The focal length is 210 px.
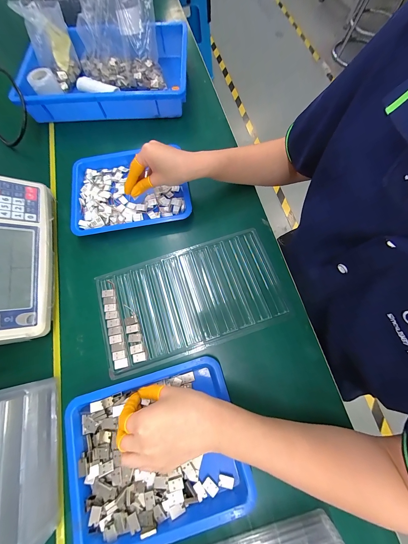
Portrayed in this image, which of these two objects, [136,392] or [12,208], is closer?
[136,392]

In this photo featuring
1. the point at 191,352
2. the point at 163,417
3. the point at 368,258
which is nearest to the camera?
the point at 368,258

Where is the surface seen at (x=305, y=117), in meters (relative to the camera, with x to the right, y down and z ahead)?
(0.146, -0.223, 0.301)

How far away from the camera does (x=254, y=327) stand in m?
0.340

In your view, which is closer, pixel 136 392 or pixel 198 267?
pixel 136 392

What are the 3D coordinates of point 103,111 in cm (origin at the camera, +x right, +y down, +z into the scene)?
(-22.0, -35.1, 44.4)

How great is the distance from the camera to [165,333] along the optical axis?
1.114 ft

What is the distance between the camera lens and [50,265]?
35.4 cm

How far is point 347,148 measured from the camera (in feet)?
0.731

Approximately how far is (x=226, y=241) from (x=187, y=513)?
0.364 meters

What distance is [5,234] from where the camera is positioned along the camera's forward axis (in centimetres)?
32.9

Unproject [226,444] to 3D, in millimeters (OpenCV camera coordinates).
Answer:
(23, 177, 229)

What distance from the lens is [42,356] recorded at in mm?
332

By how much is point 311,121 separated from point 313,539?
1.638 ft

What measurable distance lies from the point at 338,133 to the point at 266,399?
0.347 meters

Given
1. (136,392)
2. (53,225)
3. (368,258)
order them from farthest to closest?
(53,225)
(136,392)
(368,258)

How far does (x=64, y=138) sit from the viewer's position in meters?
0.496

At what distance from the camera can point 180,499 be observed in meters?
0.271

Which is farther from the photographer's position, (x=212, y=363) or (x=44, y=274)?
(x=44, y=274)

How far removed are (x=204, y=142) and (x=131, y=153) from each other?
0.293 meters

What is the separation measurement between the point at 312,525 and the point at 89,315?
0.416 meters

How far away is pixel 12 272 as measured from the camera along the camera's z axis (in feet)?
1.051

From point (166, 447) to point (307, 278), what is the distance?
259 millimetres
